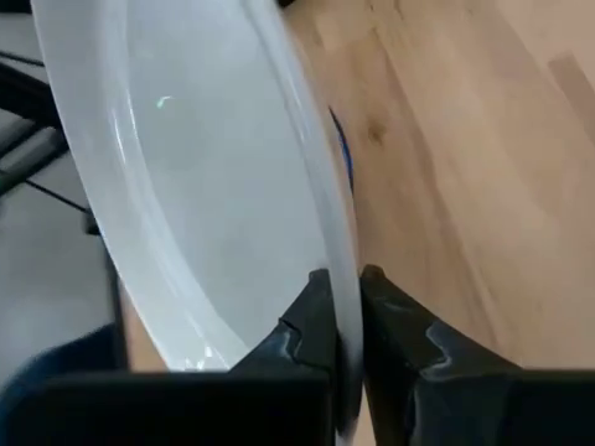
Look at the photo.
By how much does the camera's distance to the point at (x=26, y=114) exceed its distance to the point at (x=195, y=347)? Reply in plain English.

The offset in depth of the point at (x=26, y=114) relative to the point at (x=195, y=347) is 21.5 centimeters.

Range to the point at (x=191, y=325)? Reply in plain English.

The point at (x=191, y=325) appears at a camera distance of 19.1 centimeters.

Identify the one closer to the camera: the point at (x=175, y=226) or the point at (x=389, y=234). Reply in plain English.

Of the point at (x=175, y=226) and the point at (x=389, y=234), the camera is closer to the point at (x=175, y=226).

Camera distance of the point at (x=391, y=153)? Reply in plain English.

The scene depth at the point at (x=391, y=153) is 30.2 centimeters.

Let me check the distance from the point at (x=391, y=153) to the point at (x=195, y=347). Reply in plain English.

Taking depth into account, the point at (x=391, y=153) and the point at (x=195, y=347) are 19.9 centimeters apart.

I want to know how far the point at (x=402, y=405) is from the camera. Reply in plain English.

The depth of the point at (x=402, y=405) is 6.5 centimeters.

